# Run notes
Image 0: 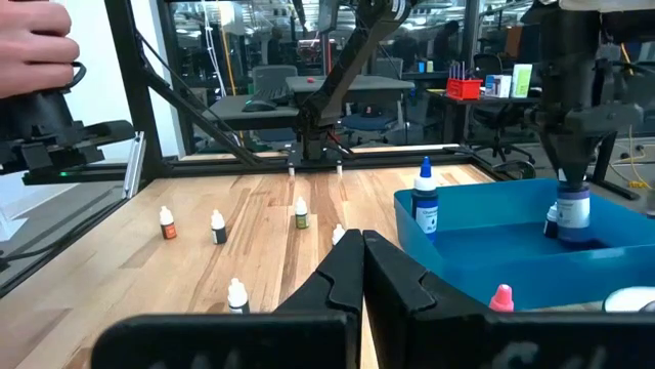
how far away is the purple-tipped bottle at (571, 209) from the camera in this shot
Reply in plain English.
From the lens, the purple-tipped bottle at (571, 209) is about 0.401 m away.
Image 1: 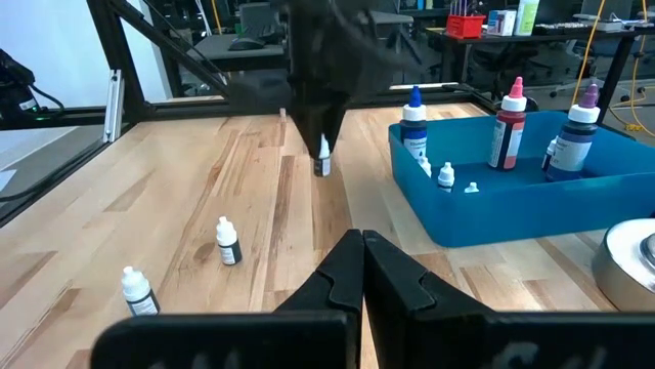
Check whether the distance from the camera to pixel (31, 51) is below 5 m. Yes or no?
Yes
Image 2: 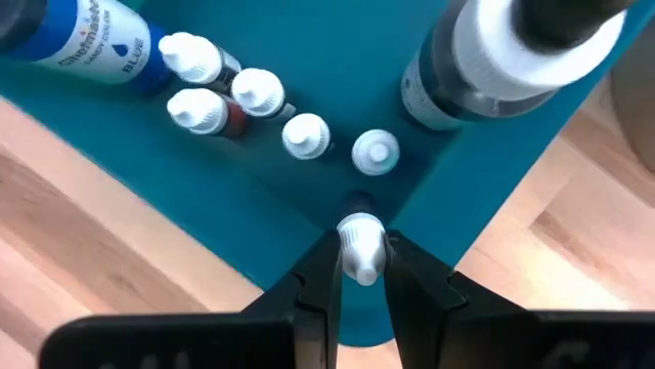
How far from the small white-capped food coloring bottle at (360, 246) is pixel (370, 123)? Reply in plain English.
The estimated distance from the small white-capped food coloring bottle at (360, 246) to pixel (370, 123) is 0.080 m.
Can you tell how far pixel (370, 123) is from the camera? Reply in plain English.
As far as I can tell, pixel (370, 123) is 0.160 m from the camera.
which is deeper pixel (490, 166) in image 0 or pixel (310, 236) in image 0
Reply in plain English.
In terms of distance to the camera, between pixel (490, 166) in image 0 and pixel (310, 236) in image 0 the larger belongs to pixel (490, 166) in image 0.
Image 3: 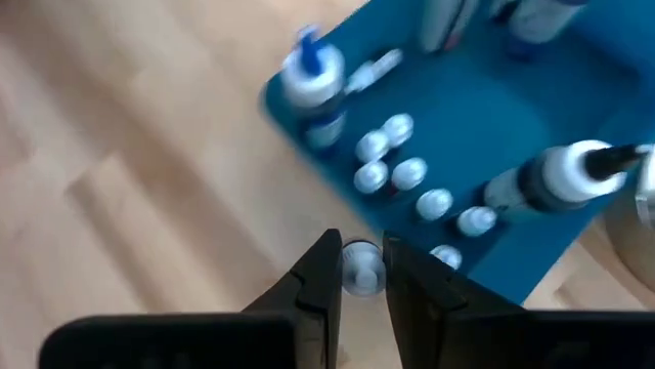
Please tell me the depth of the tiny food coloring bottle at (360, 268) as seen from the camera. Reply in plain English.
From where the picture was taken, the tiny food coloring bottle at (360, 268) is about 0.105 m away.
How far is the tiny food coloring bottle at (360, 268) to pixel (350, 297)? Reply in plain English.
A string stretched from the tiny food coloring bottle at (360, 268) to pixel (350, 297) would measure 0.139 m.
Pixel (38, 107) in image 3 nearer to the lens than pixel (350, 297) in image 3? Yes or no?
No
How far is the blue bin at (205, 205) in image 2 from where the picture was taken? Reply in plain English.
The camera sees the blue bin at (205, 205) in image 2 at a depth of 0.129 m.
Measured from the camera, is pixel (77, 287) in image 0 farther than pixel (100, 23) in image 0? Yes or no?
No
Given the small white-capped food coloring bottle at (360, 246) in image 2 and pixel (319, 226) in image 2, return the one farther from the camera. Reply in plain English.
As for the small white-capped food coloring bottle at (360, 246) in image 2 and pixel (319, 226) in image 2, the farther away is pixel (319, 226) in image 2.
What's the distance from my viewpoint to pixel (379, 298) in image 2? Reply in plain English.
Seen from the camera, pixel (379, 298) in image 2 lies at a depth of 0.119 m.
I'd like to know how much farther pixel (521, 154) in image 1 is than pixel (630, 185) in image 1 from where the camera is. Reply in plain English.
From the camera, pixel (521, 154) in image 1 is more distant than pixel (630, 185) in image 1 by 0.179 m.
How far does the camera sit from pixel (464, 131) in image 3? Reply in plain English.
The camera sees pixel (464, 131) in image 3 at a depth of 0.263 m.
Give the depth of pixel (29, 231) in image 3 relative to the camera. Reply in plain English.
The distance from the camera to pixel (29, 231) in image 3 is 0.246 m.
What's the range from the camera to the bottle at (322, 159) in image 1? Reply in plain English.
The depth of the bottle at (322, 159) in image 1 is 0.377 m.
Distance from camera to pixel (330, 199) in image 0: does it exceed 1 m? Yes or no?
No
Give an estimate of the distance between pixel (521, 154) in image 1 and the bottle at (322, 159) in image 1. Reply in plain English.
Going straight from pixel (521, 154) in image 1 to the bottle at (322, 159) in image 1 covers 0.305 m.
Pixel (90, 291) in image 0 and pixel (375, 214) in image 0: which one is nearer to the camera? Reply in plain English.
For pixel (90, 291) in image 0 versus pixel (375, 214) in image 0, closer to the camera is pixel (90, 291) in image 0.
